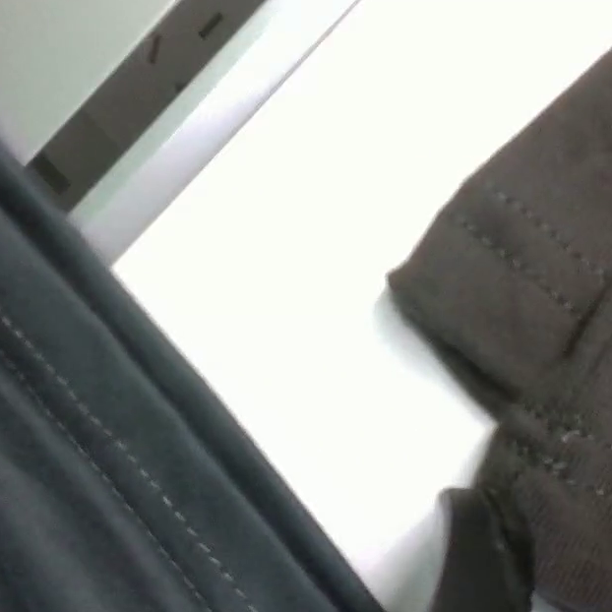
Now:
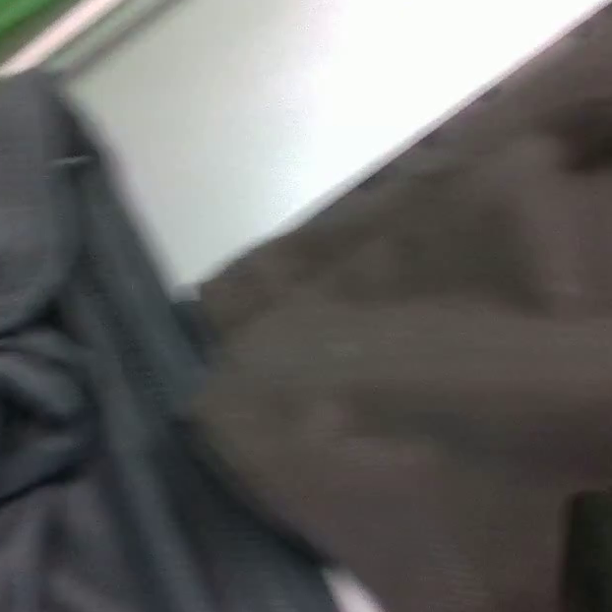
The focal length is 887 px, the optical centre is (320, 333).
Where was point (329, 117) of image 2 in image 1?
out of view
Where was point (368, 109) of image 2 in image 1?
out of view
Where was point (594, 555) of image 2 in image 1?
on the gripper
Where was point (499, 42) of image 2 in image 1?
out of view
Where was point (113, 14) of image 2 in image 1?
out of view
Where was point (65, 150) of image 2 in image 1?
out of view
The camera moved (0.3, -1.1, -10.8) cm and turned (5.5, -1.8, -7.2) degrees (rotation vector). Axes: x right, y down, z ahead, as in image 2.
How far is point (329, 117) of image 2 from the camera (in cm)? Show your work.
Same point in image 1: out of view, so can't triangulate
Depth ≈ 25.5 cm
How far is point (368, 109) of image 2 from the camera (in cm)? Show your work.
Same point in image 1: out of view, so can't triangulate
Depth ≈ 25.3 cm
